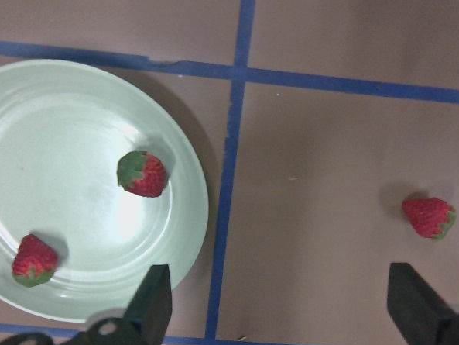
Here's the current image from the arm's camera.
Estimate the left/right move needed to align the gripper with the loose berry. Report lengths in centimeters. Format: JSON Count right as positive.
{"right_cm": 11.8}

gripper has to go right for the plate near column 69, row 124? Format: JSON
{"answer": false}

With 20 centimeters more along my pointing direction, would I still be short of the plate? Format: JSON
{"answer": false}

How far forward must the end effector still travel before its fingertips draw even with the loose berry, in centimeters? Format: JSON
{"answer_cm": 11.3}

